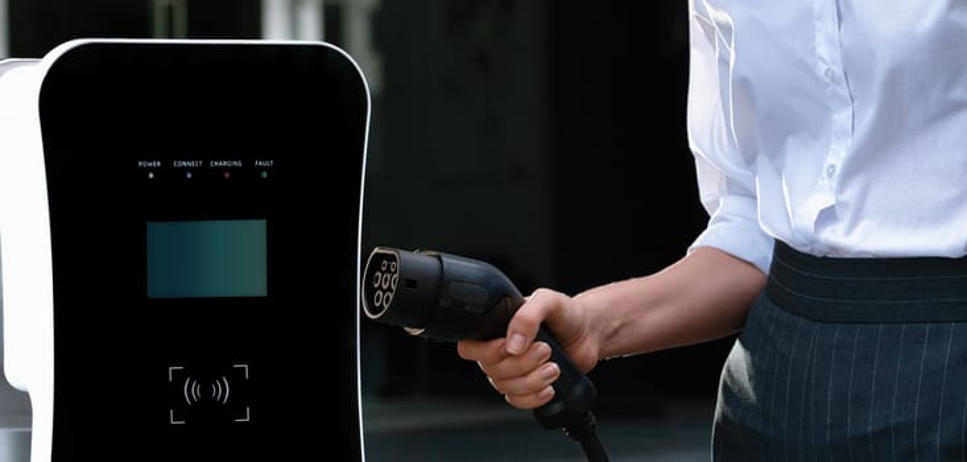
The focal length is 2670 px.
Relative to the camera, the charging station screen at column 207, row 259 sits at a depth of two hundred sixteen centimetres.
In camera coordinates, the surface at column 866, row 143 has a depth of two hundred thirty-eight centimetres.
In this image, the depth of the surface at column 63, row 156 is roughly two hundred eleven centimetres.
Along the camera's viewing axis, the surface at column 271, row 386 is two hundred nineteen centimetres out.
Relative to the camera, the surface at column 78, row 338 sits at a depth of two hundred thirteen centimetres.
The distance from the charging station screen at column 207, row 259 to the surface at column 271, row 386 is twelve centimetres.
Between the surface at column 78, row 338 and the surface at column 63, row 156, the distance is fifteen centimetres.
